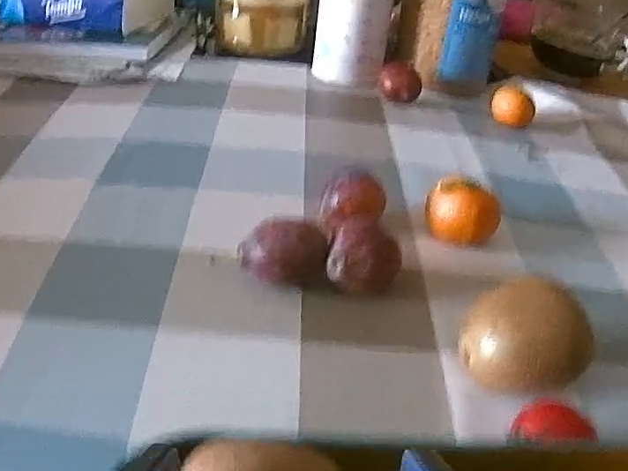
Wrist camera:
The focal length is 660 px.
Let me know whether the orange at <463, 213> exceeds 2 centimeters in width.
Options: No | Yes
Yes
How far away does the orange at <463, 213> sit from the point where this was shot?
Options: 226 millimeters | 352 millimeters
352 millimeters
